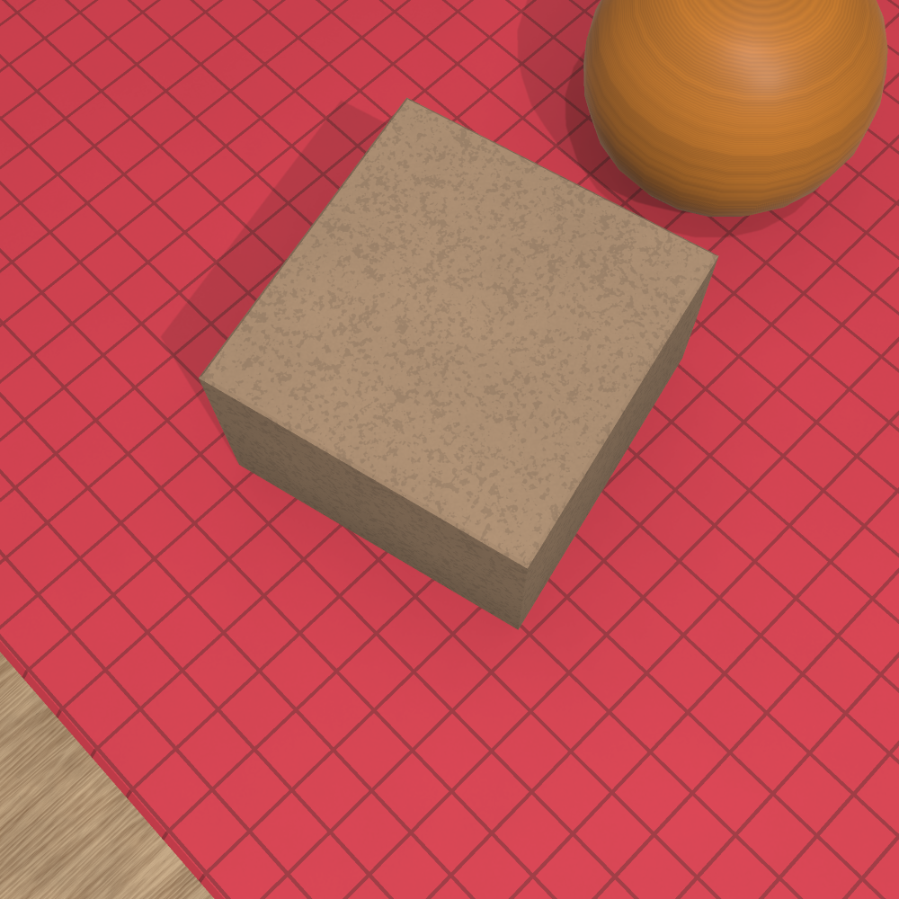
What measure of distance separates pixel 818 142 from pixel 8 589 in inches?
9.60

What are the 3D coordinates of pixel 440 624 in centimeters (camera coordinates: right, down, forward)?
(-0.2, 4.6, 34.7)

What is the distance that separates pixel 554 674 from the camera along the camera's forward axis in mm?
342

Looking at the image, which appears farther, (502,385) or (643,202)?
(643,202)

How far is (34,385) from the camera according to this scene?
0.37 meters

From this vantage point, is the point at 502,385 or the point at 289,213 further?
the point at 289,213

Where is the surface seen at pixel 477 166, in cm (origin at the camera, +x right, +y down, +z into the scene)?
(0.7, -7.1, 32.8)

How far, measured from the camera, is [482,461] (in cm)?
29.9

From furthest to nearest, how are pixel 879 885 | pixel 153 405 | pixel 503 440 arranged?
pixel 153 405, pixel 879 885, pixel 503 440

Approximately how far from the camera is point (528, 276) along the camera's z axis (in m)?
0.32

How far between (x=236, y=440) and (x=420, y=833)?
11.0 cm

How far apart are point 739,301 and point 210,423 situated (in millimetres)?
156

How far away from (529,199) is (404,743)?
5.56 inches

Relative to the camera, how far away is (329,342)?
1.019ft

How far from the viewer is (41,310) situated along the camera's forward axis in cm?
38.2

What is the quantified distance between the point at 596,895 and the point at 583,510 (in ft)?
0.31

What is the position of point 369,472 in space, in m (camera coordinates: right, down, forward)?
(-0.018, 0.005, 0.299)

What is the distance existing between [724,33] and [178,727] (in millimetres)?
224

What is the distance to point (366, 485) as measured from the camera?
1.005ft

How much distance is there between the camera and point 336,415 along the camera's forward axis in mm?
304

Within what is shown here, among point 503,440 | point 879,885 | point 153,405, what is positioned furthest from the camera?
point 153,405

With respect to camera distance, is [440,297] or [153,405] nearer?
[440,297]

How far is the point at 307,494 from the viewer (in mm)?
348
